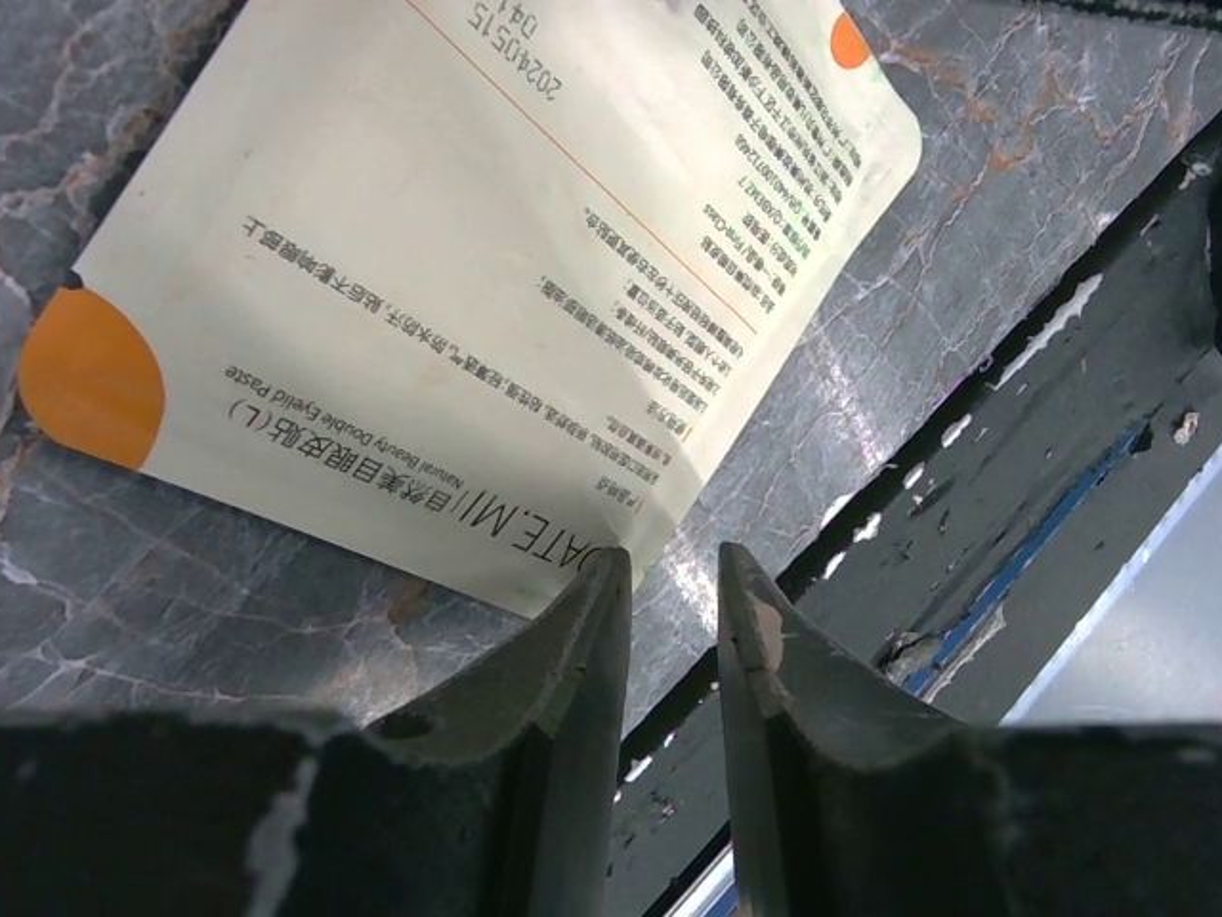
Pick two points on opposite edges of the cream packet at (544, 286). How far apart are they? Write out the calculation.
Real size ≈ 9.8 cm
Opposite edges: (209, 63), (745, 419)
Size in pixels = √((745 − 209)² + (419 − 63)²) = 643 px
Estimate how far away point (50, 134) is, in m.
0.087
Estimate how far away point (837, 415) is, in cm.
17.4
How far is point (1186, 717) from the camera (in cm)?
38.3
